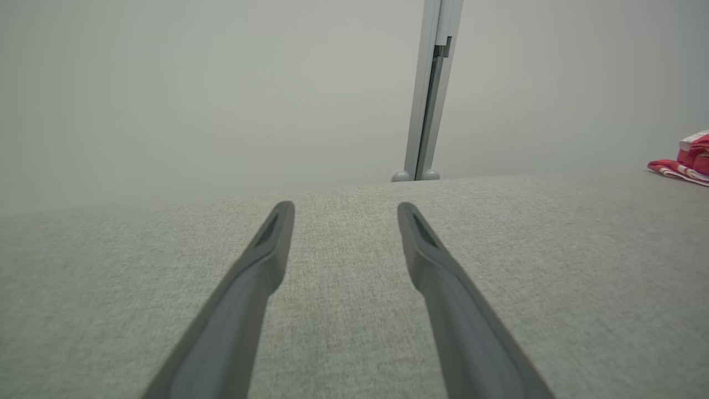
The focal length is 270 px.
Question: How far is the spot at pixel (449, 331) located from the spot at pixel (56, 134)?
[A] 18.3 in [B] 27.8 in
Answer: B

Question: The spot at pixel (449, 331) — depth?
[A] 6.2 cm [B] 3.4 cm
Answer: A

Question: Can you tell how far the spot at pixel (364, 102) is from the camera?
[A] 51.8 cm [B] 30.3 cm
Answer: A

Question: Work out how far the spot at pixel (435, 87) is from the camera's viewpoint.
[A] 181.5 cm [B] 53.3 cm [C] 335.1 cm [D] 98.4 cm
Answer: B

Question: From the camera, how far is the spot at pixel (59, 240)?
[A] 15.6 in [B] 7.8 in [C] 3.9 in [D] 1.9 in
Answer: B

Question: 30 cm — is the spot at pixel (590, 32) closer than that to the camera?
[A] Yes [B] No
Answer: B

